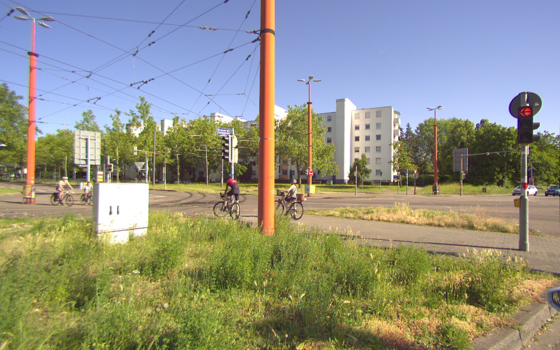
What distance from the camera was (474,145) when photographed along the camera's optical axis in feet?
190

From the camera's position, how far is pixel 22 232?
7383 millimetres

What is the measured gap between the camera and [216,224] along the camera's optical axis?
739 centimetres

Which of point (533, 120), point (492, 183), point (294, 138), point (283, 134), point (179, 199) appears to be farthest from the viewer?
point (492, 183)

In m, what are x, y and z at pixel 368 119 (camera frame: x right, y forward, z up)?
(21.57, 71.80, 13.77)

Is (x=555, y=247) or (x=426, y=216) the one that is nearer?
(x=555, y=247)

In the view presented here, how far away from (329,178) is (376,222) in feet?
187

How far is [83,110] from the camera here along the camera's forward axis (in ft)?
180

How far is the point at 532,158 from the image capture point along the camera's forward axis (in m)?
57.7

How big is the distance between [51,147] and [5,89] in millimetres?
12530

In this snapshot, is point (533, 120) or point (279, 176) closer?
point (533, 120)

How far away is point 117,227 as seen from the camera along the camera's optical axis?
6837 millimetres

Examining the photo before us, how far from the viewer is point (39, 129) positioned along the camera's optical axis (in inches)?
2439

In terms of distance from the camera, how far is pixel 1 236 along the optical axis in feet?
23.5

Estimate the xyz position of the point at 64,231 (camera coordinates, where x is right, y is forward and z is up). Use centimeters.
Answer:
(-456, 601, -108)

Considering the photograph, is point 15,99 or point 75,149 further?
point 15,99

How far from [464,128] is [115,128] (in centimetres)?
8044

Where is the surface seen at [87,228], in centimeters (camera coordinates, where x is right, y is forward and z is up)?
(-437, 646, -111)

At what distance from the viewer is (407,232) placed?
8.41 meters

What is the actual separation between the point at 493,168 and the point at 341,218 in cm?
6034

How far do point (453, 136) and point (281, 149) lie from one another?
168 ft

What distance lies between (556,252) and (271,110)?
7285 mm

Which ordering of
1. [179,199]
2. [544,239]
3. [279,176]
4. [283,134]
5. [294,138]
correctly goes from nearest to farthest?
[544,239] < [179,199] < [294,138] < [283,134] < [279,176]
